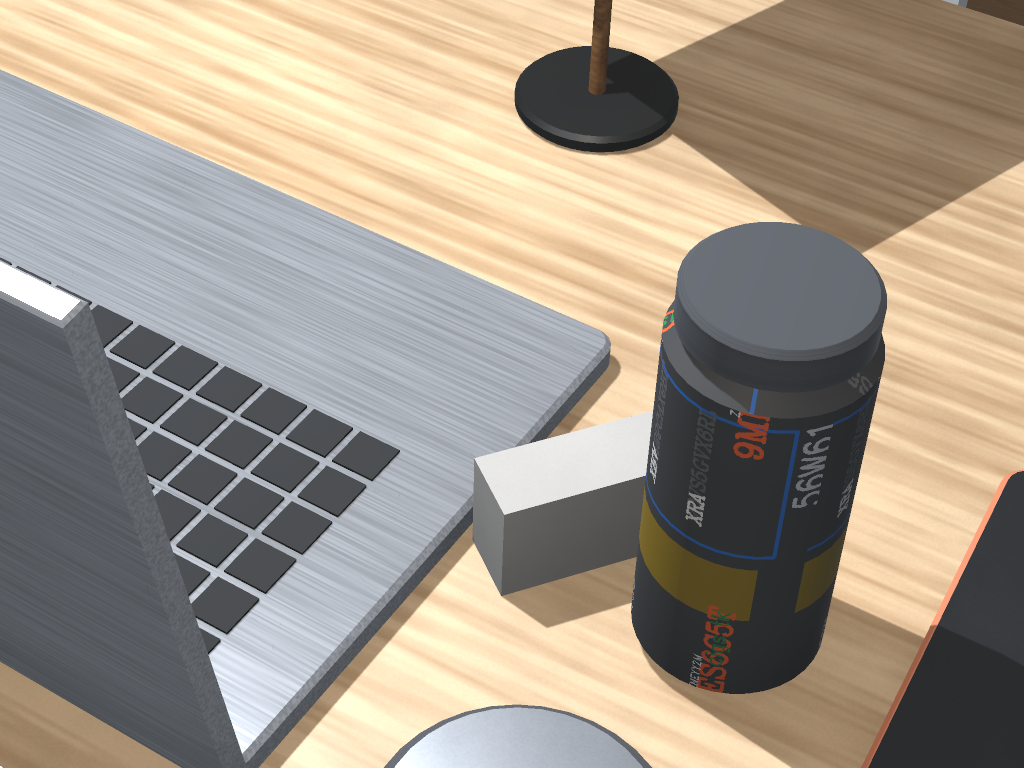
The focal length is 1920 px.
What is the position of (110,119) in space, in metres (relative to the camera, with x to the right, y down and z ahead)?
(-0.160, -0.105, 0.766)

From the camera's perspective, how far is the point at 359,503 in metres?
0.62

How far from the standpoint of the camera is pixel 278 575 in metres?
0.60

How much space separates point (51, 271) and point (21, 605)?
19.7 centimetres

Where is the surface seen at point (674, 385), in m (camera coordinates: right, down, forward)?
(0.043, 0.000, 0.512)

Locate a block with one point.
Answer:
[561, 503]

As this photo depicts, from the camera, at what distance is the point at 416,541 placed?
61.0 centimetres

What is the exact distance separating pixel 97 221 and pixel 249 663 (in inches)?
8.63

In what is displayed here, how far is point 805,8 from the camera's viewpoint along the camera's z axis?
0.86 meters

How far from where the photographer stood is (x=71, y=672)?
552 mm

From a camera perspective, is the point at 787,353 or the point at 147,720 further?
the point at 147,720

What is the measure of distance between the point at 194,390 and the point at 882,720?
253 mm

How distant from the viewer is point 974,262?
73.6 cm

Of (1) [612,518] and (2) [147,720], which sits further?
(1) [612,518]

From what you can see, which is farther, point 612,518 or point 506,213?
point 506,213

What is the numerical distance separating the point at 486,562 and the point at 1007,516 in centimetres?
17.1

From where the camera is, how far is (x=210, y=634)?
0.58m

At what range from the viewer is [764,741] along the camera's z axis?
573 mm
